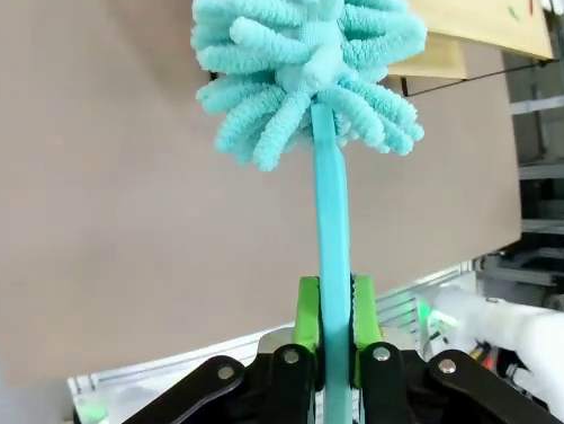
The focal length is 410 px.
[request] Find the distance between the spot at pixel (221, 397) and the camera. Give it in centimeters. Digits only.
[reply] 9.4
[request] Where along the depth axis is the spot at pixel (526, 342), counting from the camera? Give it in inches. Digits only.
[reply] 28.1
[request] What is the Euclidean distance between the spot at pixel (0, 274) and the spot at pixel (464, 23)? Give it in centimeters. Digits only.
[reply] 67.1
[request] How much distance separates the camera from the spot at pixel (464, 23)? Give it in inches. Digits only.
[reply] 14.9
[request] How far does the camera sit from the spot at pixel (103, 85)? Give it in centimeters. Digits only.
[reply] 53.4
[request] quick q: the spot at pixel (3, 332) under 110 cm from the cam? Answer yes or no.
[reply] yes
